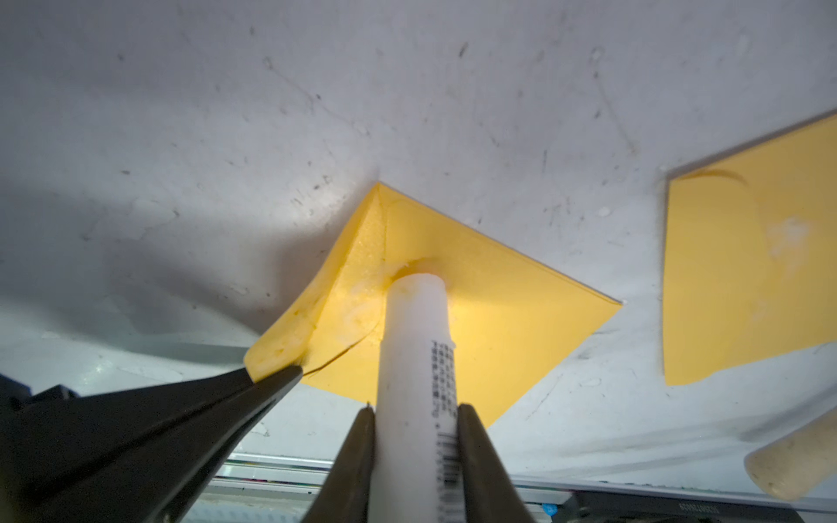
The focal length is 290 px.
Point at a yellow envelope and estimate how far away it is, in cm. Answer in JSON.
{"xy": [751, 233], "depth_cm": 10.1}
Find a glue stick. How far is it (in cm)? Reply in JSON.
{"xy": [416, 476], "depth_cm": 6.9}
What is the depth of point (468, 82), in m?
0.08
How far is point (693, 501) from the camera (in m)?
0.24
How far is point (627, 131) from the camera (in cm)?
8.5
